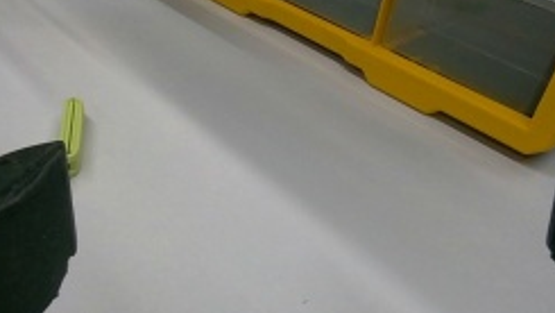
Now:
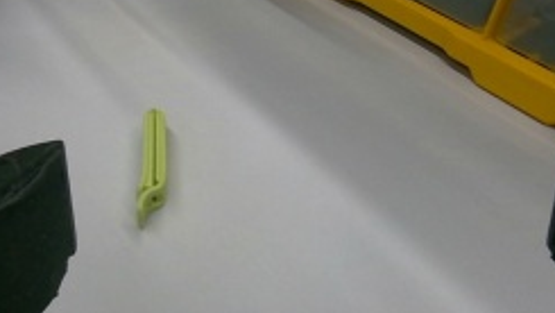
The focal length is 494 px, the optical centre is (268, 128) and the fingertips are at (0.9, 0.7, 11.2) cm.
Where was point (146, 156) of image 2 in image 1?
[63, 133]
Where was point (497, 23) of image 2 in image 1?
[382, 31]
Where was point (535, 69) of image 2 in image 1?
[416, 68]
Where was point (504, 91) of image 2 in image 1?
[391, 88]
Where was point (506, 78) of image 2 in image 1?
[392, 76]
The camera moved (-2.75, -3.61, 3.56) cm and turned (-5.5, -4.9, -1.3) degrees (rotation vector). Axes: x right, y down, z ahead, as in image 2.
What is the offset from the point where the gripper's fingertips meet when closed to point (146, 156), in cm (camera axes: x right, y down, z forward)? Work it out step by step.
In image 1: (63, 133)
Lens distortion: small
Corrected for the turn = (63, 133) rotated by (5.5, 4.9, 1.3) degrees = (111, 82)
Shift in y = 82 - 156 = -74 px
Pixels from centre = 82 - 128 = -46 px
Depth = (focal length * move down - pixels from centre * move ahead) / shift = (494 * (-3.61) - (-46) * 3.56) / (-74) = (-1783.34 - (-163.76)) / (-74) = -1619.58 / (-74) = 21.9 cm
Right of the camera = (x - centre x) * depth / focal length = (146 - 268) * 21.9 / 494 = -5.4 cm
Down from the camera = (y - centre y) * depth / focal length = (156 - 128) * 21.9 / 494 = 1.2 cm
Offset = (right, down, depth) - fingertips = (-5.4, 1.2, 21.9) - (0.9, 0.7, 11.2) = (-6.3, 0.5, 10.7) cm
Would the fingertips close on that exact spot? no
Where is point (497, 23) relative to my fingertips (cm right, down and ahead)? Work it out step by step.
In image 1: (382, 31)
Lens distortion: small
Corrected for the turn = (382, 31) rotated by (5.5, 4.9, 1.3) degrees = (434, -19)
Shift in x = 434 - 497 = -63 px
Pixels from centre = 434 - 268 = 166 px
Depth = (focal length * move right - pixels from centre * move ahead) / shift = (494 * (-2.75) - 166 * 3.56) / (-63) = (-1358.5 - 590.96) / (-63) = -1949.46 / (-63) = 30.9 cm
Right of the camera = (x - centre x) * depth / focal length = (497 - 268) * 30.9 / 494 = 14.3 cm
Down from the camera = (y - centre y) * depth / focal length = (23 - 128) * 30.9 / 494 = -6.6 cm
Offset = (right, down, depth) - fingertips = (14.3, -6.6, 30.9) - (0.9, 0.7, 11.2) = (13.4, -7.3, 19.7) cm
Would the fingertips close on that exact spot? no
